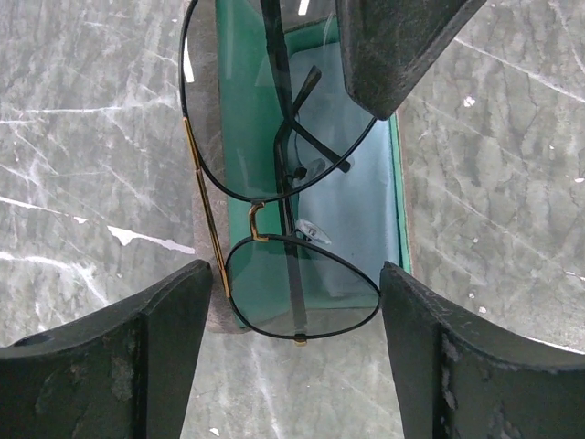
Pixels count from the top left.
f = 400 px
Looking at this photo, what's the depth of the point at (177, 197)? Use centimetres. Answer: Approximately 25.7 cm.
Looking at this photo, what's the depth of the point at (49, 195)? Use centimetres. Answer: Approximately 28.7 cm.
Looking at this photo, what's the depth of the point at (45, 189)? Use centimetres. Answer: Approximately 28.9 cm.
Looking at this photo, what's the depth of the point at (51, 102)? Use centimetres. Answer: Approximately 29.5 cm.
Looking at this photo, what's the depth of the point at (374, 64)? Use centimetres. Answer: Approximately 9.2 cm.
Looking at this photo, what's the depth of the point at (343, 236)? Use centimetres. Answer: Approximately 21.6 cm.
